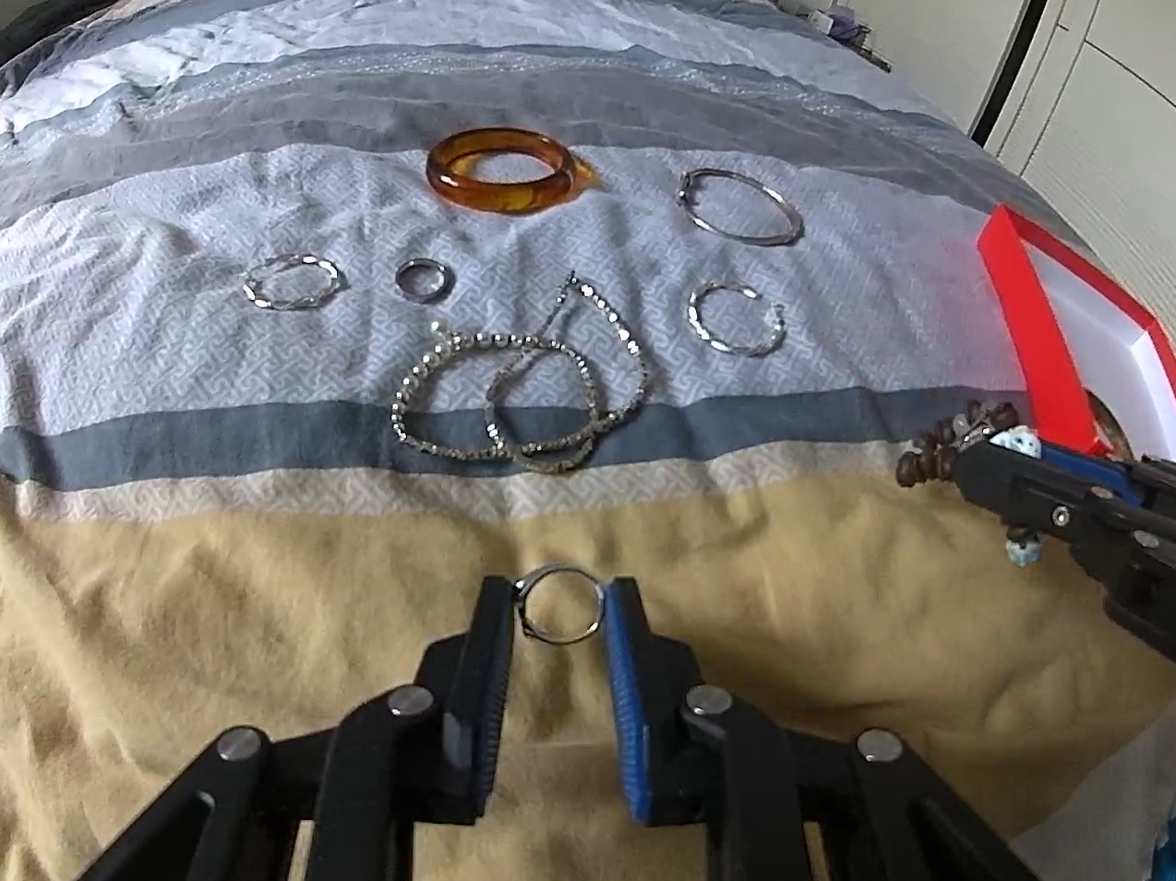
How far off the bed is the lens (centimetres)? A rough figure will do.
14
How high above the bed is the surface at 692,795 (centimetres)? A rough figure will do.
6
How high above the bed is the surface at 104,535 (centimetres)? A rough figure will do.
0
